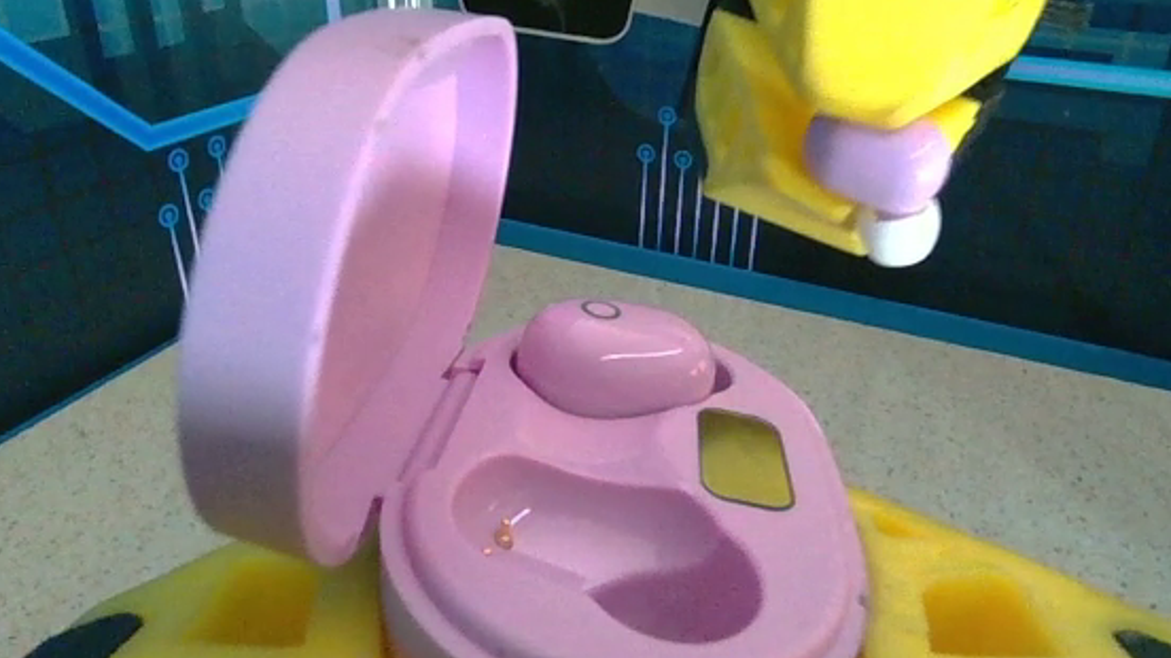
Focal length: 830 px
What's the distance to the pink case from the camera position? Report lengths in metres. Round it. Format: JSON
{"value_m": 0.06}

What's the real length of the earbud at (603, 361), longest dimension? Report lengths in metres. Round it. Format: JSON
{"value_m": 0.02}

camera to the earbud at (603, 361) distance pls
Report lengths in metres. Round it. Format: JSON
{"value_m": 0.08}

